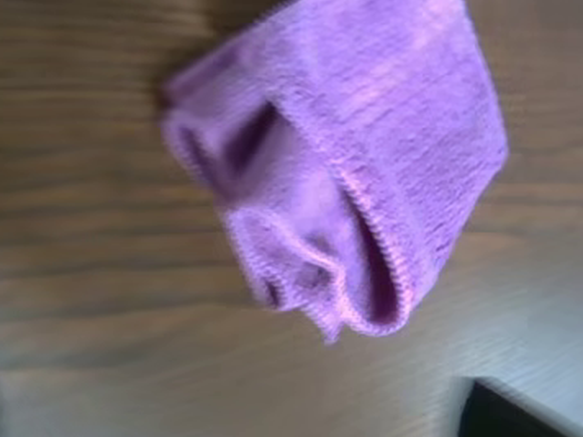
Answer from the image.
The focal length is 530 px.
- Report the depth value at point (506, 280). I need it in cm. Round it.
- 34 cm
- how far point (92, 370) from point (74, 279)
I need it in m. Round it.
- 0.04 m
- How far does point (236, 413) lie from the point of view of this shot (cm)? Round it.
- 23 cm
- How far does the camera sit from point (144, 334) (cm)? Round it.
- 20 cm
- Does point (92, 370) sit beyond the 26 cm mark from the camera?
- nope
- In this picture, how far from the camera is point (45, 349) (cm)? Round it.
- 18 cm
